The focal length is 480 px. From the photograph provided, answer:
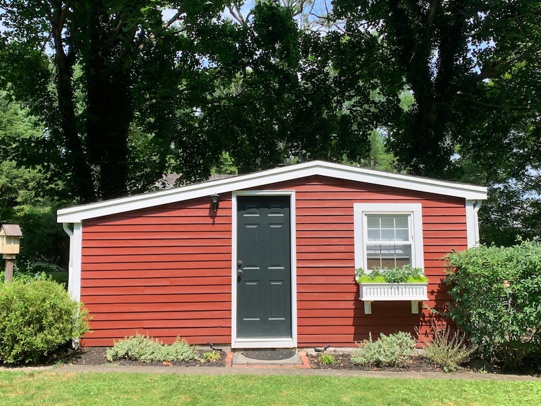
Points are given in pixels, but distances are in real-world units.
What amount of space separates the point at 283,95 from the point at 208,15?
199 inches

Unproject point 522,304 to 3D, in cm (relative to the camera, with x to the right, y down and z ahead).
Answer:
(318, 128, 609)

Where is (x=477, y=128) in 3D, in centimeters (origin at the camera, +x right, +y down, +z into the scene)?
(702, -252, 1618)

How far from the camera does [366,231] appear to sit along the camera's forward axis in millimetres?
7406

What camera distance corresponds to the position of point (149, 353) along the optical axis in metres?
6.65

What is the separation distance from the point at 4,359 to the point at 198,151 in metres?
11.6

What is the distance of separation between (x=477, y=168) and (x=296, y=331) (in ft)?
46.9

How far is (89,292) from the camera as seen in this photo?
724cm

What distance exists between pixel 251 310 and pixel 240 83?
13045 mm

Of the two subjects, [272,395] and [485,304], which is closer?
[272,395]

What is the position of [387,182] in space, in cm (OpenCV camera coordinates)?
(179, -31, 739)

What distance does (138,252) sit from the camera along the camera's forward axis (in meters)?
7.35

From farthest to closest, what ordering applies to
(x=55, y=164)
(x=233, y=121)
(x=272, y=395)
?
(x=233, y=121)
(x=55, y=164)
(x=272, y=395)

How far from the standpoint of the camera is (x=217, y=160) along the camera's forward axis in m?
17.5

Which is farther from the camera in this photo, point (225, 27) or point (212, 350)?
point (225, 27)

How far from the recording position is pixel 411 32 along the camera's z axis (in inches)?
617

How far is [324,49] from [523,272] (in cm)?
1299

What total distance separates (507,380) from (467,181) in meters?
18.2

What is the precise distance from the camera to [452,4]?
594 inches

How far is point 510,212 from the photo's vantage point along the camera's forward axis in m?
18.6

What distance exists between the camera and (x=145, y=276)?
289 inches

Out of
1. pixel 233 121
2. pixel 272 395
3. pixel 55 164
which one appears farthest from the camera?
pixel 233 121

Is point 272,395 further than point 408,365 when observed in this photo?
No
